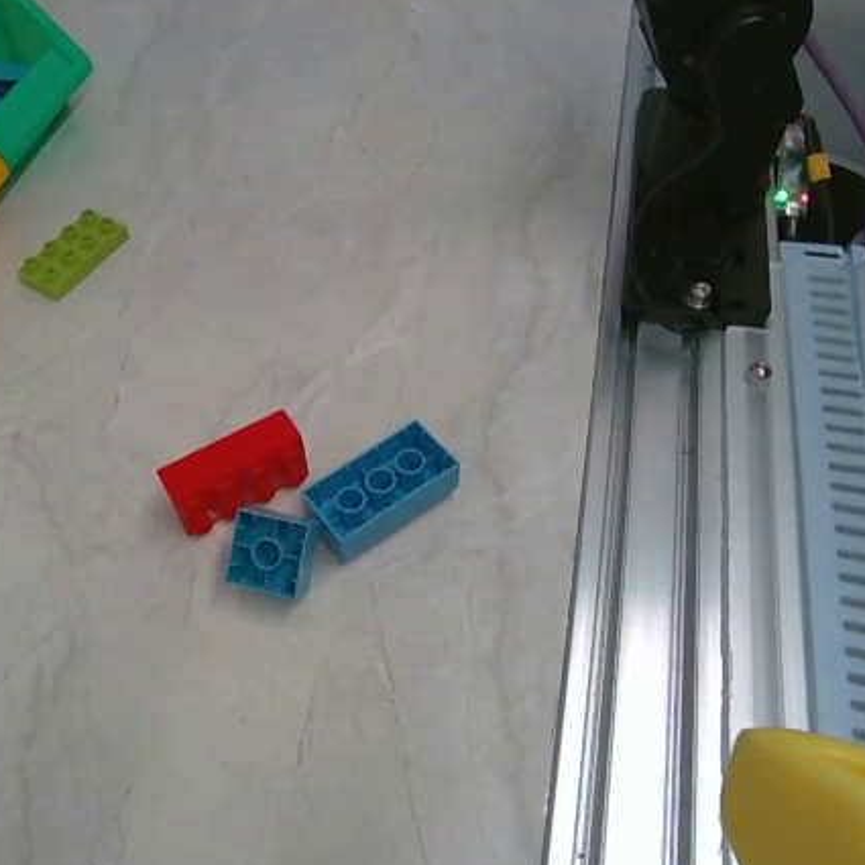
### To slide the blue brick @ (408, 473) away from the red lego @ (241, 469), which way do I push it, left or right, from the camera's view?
right

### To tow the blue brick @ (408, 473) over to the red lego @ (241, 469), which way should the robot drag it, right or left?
left

